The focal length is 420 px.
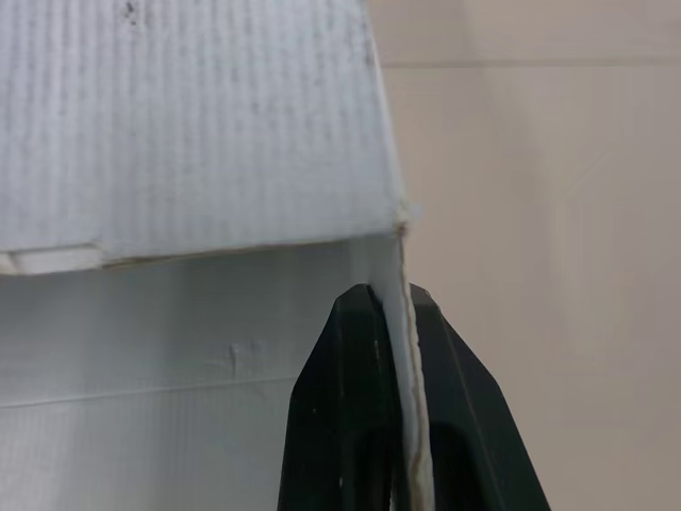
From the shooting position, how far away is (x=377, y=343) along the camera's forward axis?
2.68 inches

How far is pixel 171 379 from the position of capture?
5.19 inches

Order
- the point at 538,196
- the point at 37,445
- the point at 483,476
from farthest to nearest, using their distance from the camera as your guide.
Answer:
the point at 538,196
the point at 37,445
the point at 483,476

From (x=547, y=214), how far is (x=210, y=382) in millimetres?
141

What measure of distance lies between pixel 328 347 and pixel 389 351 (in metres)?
0.01

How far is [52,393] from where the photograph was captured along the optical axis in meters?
0.13

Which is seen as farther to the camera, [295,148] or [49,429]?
[49,429]

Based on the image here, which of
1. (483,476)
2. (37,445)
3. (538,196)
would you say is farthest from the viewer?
(538,196)

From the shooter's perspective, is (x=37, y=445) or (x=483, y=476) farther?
(x=37, y=445)

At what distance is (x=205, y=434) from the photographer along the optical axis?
0.12m

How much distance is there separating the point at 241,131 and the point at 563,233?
14.6 cm

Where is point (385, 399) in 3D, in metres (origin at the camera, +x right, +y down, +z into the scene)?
(0.006, 0.021, 0.061)

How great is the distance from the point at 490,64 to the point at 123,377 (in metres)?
0.20

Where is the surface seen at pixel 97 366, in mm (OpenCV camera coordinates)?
(-80, 37, 135)

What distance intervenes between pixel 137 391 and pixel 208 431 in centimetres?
2.7

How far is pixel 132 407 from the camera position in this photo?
5.12 inches

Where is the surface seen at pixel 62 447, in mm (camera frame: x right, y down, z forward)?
(-86, 59, 127)

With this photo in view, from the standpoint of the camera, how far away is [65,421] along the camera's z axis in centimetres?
13.0

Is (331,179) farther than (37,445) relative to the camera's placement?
No

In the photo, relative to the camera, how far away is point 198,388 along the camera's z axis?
130mm

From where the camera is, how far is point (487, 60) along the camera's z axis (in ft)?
0.66

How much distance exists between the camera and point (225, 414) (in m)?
0.13

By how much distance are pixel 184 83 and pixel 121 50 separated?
0.038ft
